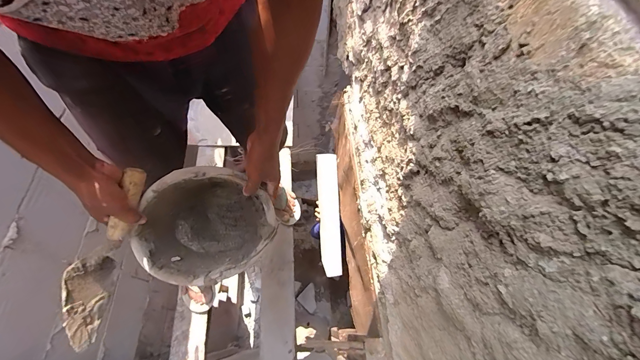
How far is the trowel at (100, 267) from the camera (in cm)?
49.4
